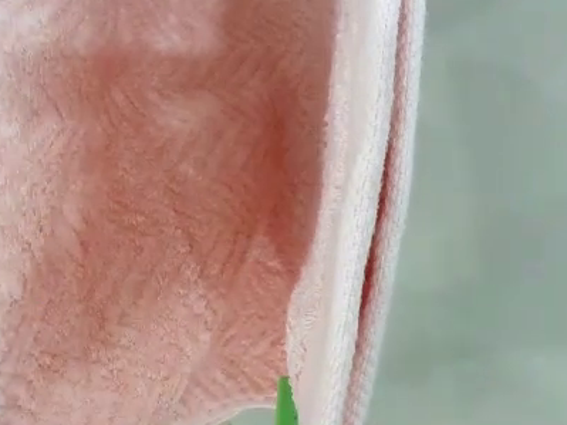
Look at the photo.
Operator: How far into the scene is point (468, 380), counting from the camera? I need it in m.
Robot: 0.487 metres
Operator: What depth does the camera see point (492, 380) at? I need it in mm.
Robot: 481 millimetres
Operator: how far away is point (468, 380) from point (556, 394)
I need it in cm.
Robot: 10.0 centimetres
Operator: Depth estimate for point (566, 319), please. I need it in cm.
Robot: 45.7 centimetres
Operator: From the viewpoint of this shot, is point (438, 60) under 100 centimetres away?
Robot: yes
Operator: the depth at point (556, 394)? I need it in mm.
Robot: 464 millimetres
